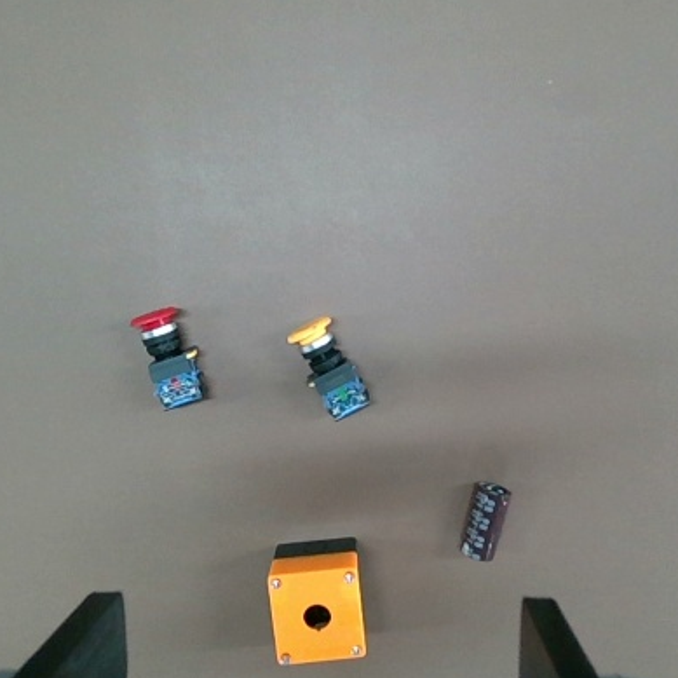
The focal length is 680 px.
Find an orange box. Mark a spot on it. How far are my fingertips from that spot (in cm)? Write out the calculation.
Where the fingertips would meet: at (329, 614), depth ~ 16.4 cm
Orange box: at (312, 574), depth ~ 53.2 cm
Ahead = object depth - fingertip depth = 53.2 - 16.4 = 36.8 cm
Right of the fingertips ~ -3.7 cm
Down from the fingertips ~ 10.2 cm
Distance = sqrt(ahead**2 + right**2 + down**2) = sqrt(36.8**2 + (-3.7)**2 + 10.2**2) = 38.4 cm
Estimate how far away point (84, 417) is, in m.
0.567
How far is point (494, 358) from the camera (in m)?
0.570
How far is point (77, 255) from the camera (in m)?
0.545
